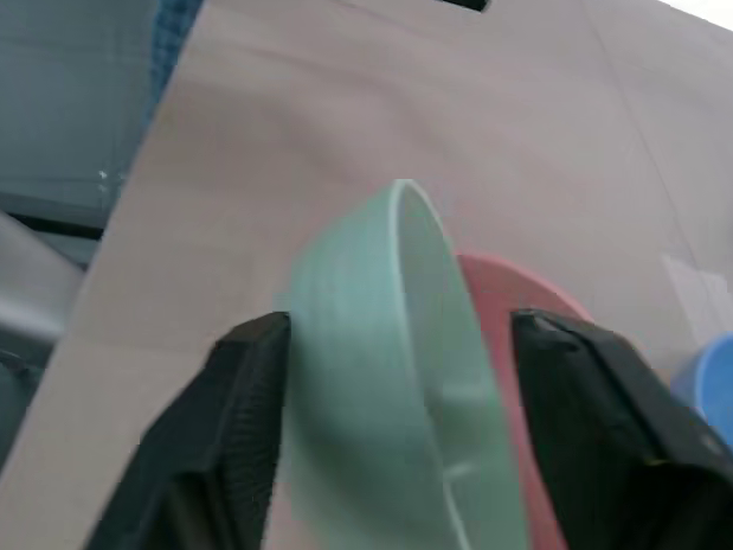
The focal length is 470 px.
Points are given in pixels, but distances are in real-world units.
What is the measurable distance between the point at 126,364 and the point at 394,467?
0.16m

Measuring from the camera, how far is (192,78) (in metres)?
0.29

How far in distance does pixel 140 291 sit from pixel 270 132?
129 mm

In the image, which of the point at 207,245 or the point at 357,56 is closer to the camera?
the point at 207,245

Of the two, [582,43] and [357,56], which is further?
[582,43]

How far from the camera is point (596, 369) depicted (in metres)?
0.07

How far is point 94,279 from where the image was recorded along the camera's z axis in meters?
0.21

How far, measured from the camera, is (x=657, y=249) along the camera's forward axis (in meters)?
0.36

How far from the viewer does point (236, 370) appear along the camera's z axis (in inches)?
2.74

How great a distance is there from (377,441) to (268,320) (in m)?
0.03

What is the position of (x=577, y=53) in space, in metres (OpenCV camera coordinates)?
(0.221, -0.232, 0.488)

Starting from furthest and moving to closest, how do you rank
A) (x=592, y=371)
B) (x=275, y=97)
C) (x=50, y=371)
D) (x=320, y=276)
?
(x=275, y=97) → (x=50, y=371) → (x=320, y=276) → (x=592, y=371)

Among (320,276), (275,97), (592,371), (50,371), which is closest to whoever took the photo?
(592,371)

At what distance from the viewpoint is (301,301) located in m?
0.10

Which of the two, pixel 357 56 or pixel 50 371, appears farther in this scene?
pixel 357 56

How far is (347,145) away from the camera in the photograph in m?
0.30

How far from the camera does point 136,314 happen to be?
0.680ft

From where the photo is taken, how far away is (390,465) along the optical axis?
0.08 m

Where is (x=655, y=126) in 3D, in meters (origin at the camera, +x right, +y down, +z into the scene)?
(0.289, -0.149, 0.466)

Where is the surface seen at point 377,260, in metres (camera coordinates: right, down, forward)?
(0.002, -0.003, 0.093)

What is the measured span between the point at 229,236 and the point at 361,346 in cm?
17.5

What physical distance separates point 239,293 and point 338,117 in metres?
0.15

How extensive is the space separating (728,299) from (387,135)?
293 millimetres
